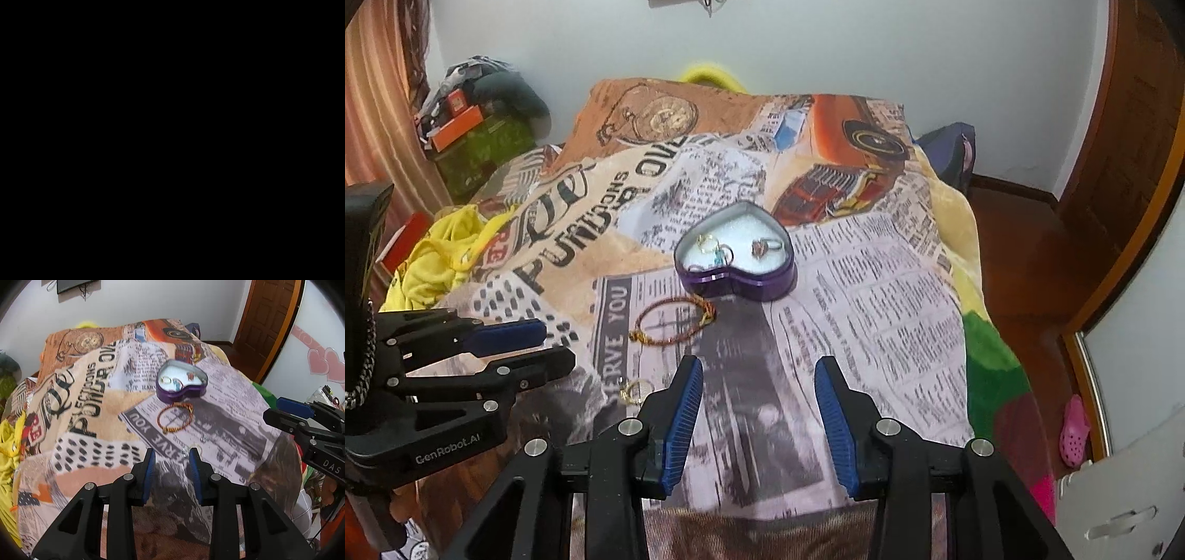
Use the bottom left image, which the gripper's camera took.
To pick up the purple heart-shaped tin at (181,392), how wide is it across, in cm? about 9.8 cm
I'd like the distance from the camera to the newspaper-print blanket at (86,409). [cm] about 16.9 cm
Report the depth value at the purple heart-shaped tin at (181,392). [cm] about 22.8 cm
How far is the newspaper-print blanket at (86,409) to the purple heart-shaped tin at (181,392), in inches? about 6.3 in
